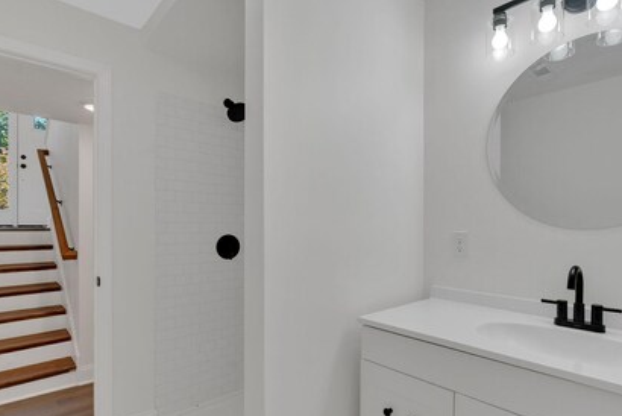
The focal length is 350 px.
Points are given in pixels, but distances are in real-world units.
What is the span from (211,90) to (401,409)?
232 centimetres

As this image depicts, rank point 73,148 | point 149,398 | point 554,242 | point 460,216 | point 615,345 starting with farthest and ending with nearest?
point 73,148, point 149,398, point 460,216, point 554,242, point 615,345

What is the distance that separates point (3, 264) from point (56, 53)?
9.20ft

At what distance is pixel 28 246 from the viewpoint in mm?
3933

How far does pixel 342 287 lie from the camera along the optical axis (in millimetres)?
1396

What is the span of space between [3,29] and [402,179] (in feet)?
6.76

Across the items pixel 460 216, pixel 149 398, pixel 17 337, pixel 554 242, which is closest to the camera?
pixel 554 242

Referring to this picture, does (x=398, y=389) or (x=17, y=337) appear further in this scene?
(x=17, y=337)

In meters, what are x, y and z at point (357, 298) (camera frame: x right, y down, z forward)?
(0.20, 0.39, 1.45)

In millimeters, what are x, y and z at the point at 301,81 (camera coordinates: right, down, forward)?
(-29, -452, 1282)

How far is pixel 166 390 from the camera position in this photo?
2.23 meters

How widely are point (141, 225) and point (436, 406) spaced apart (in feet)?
6.22

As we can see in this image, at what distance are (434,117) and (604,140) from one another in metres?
0.74

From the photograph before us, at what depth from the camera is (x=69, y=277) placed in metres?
3.50

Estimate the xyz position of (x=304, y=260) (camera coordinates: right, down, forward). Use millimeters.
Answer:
(-19, 197, 1270)

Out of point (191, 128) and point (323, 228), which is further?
point (191, 128)

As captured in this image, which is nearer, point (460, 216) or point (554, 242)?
point (554, 242)

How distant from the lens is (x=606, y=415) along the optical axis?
0.77 meters

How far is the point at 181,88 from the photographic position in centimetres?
241

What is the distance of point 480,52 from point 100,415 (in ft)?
9.02

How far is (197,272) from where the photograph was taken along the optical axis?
2.44m

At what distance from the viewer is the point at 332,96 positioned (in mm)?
1395

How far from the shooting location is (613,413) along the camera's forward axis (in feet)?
2.49
